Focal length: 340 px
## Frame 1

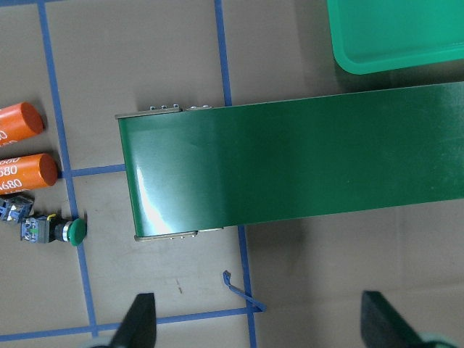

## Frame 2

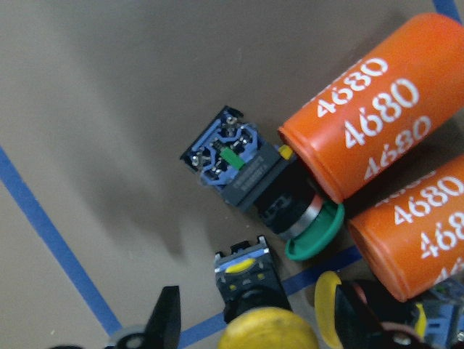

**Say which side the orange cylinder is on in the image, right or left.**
right

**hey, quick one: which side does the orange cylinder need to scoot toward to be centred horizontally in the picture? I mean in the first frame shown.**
right

